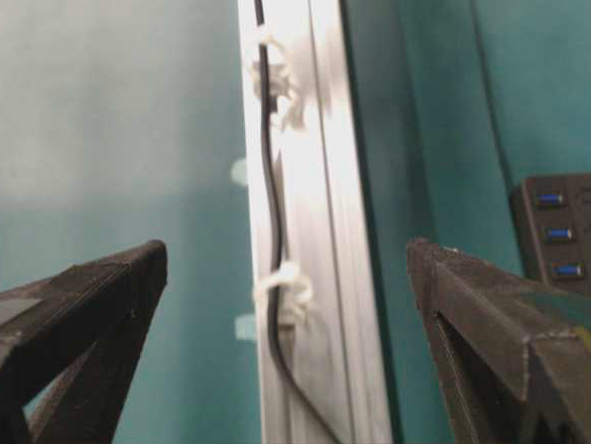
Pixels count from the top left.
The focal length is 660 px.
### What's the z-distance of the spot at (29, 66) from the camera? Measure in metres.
0.41 metres

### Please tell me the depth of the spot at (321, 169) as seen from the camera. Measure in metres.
0.36 metres

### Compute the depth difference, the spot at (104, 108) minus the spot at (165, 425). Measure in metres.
0.07 metres

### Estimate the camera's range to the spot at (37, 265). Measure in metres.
0.36 metres

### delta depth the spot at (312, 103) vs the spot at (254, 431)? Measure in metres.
0.05 metres

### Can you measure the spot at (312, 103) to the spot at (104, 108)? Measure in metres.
0.13 metres

